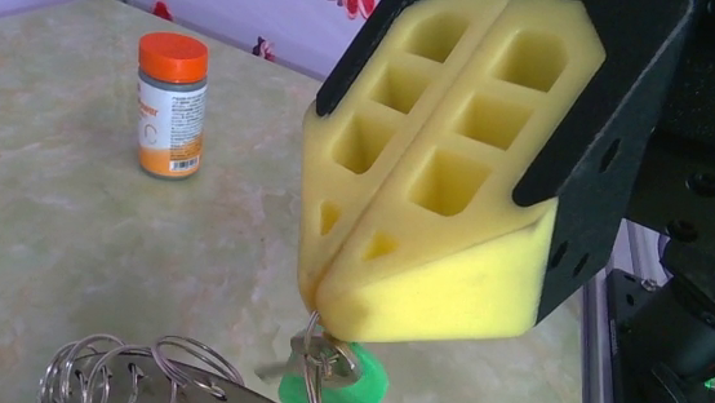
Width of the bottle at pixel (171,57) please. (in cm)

I'd put it at 5.0 centimetres.

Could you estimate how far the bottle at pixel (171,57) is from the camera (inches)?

Close to 14.7 inches.

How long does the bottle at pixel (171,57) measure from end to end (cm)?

close to 11.3 centimetres

